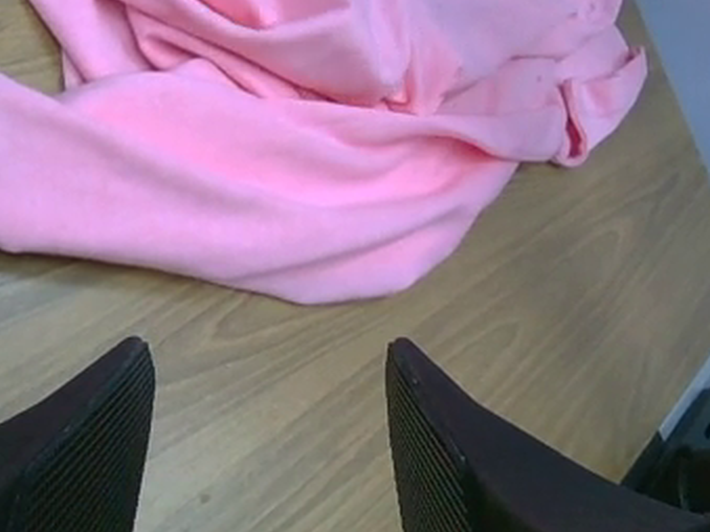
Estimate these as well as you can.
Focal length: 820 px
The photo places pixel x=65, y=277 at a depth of 26 cm.
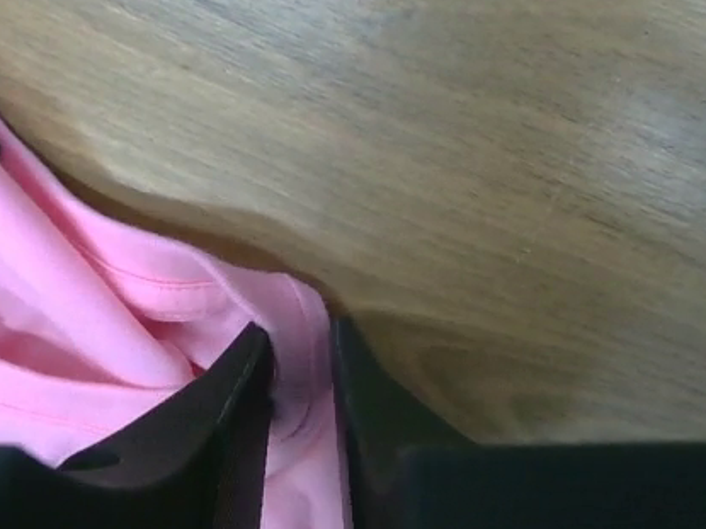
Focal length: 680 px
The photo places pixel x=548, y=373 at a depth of 15 cm.
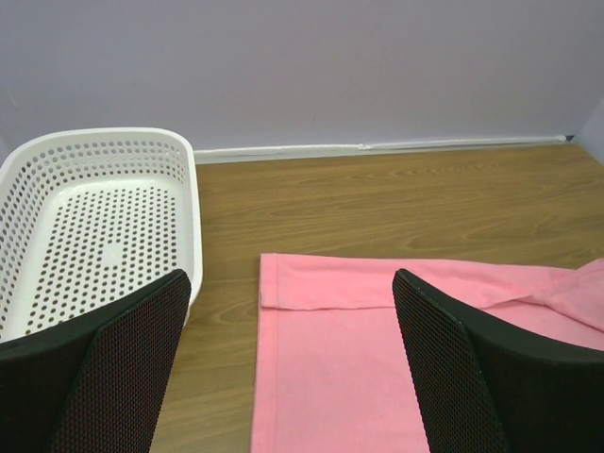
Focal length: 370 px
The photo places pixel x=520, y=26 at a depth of 66 cm.
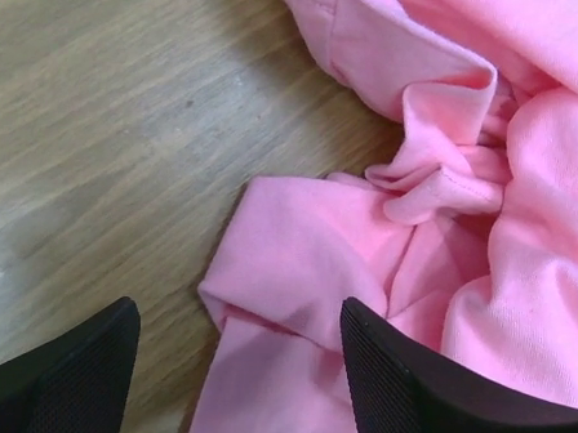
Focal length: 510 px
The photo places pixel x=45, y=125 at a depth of 15 cm.
